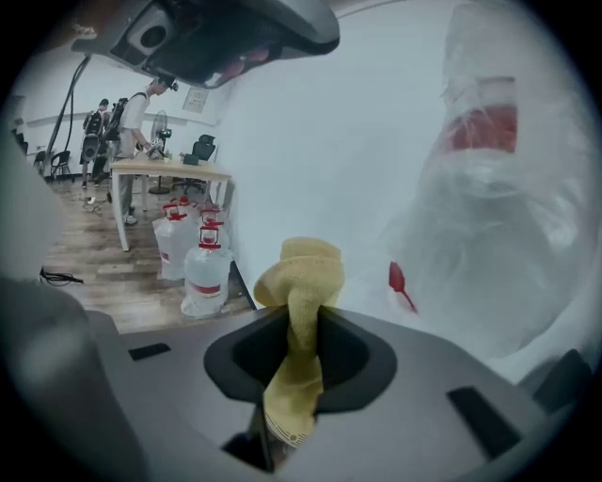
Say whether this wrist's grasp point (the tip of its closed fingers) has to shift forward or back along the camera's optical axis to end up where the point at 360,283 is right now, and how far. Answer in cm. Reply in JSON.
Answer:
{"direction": "forward", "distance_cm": 25.6}

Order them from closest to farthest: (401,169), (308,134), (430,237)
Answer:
(430,237) → (401,169) → (308,134)

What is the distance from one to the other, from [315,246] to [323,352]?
0.080 metres

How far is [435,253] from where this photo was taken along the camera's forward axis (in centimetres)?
10.2

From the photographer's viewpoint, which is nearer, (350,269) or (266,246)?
(350,269)

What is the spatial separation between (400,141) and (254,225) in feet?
2.640

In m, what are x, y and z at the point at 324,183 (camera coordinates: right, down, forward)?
(0.067, -0.188, 0.460)

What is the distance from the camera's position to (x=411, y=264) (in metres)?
0.131

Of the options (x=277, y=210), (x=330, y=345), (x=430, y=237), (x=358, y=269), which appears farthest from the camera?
(x=277, y=210)

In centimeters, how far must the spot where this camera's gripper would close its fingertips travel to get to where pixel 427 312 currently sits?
14.3

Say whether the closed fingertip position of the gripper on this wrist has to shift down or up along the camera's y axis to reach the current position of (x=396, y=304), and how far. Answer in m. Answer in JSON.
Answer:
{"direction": "down", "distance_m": 0.032}

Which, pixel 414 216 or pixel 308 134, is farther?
pixel 308 134

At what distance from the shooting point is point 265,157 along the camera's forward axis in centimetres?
76.7

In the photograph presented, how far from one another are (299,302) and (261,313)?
0.027 meters

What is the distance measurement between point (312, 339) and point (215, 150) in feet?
10.740

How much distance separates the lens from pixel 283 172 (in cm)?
63.2

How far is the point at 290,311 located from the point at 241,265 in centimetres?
105.5

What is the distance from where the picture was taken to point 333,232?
0.434 metres

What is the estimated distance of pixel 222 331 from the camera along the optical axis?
0.200 ft

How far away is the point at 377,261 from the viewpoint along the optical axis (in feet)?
1.092

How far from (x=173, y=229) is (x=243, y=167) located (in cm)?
70.1

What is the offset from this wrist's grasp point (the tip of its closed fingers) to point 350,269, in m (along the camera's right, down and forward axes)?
(0.138, 0.034, 0.282)

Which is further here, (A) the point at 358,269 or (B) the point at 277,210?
(B) the point at 277,210

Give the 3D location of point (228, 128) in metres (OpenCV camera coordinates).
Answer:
(-1.171, -1.702, 1.719)

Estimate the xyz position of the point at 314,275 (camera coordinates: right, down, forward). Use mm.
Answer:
(7, 26, 99)

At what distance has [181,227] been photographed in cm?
74.7

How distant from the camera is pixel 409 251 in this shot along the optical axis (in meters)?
0.133
